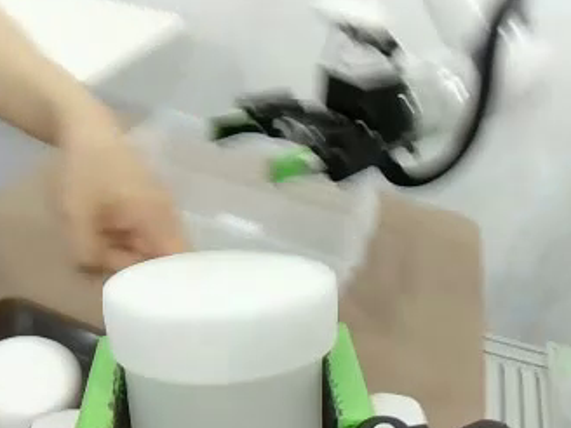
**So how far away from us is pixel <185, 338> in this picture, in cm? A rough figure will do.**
The depth is 11 cm.

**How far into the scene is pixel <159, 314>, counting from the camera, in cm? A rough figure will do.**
It's roughly 11 cm from the lens.

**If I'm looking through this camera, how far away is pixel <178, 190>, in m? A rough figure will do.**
Depth: 0.80 m.

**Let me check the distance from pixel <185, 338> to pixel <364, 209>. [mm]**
Somewhere around 600 mm.

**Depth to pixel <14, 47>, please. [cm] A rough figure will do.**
I'd say 46 cm.

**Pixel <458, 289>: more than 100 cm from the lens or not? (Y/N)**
N.

